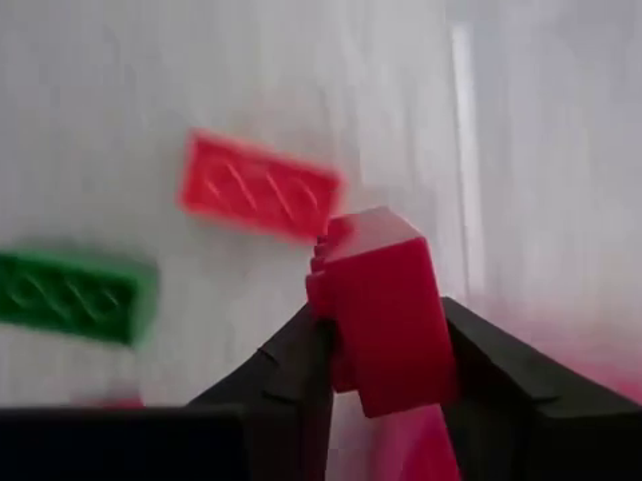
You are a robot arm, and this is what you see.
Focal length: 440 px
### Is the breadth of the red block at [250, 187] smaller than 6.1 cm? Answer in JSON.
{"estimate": true}

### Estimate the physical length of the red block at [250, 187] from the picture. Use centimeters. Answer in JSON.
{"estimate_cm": 6.0}

